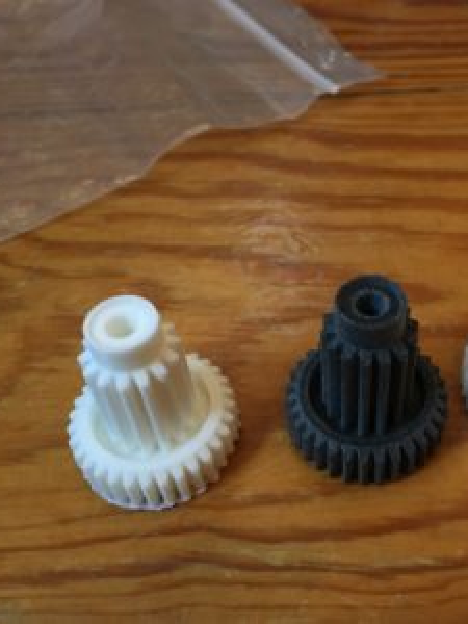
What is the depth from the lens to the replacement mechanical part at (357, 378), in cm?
14.5
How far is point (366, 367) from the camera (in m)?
0.128
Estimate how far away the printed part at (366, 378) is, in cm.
14.5
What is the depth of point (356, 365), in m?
0.128
